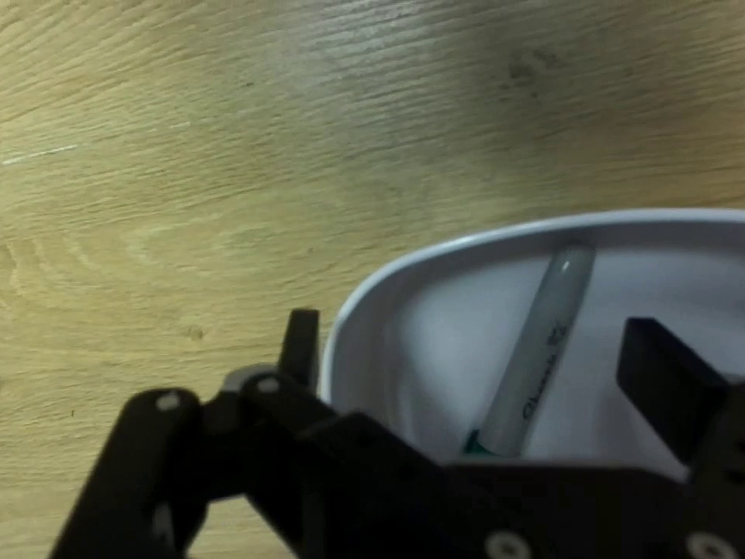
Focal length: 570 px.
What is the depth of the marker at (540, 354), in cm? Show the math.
Real size ≈ 1.7 cm
Edge pixels: (515, 344), (557, 361)
Size in the image = √((557 - 515)² + (361 - 344)²) = 45 px
Distance = focal length × real size / size in the image = 570 × 1.7 / 45 = 21.5 cm
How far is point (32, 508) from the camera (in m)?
0.319
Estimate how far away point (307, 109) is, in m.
0.237
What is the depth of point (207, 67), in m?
0.243
